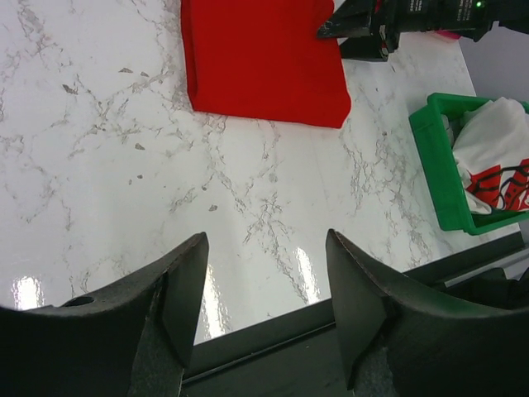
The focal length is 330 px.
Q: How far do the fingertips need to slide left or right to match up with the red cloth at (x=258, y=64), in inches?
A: 0.5 in left
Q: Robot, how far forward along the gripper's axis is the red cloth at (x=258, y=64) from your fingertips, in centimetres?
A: 33.3 cm
